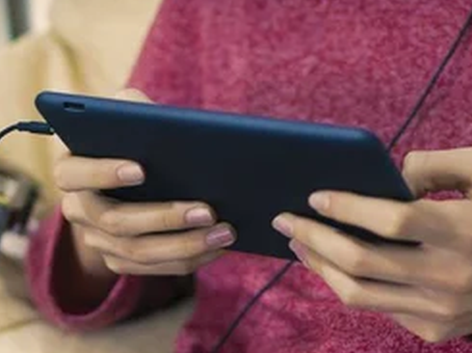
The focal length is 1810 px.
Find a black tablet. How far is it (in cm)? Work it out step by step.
Position in the image: (226, 162)
Edge pixels: (45, 120), (411, 197)
Apparent size = √((411 - 45)² + (197 - 120)²) = 374 px
Physical size ≈ 20.7 cm
Distance from the camera = focal length × physical size / apparent size = 1810 × 20.7 / 374 = 100.2 cm
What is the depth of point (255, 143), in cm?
97.4
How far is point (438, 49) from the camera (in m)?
1.255
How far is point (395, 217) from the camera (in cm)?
97.4
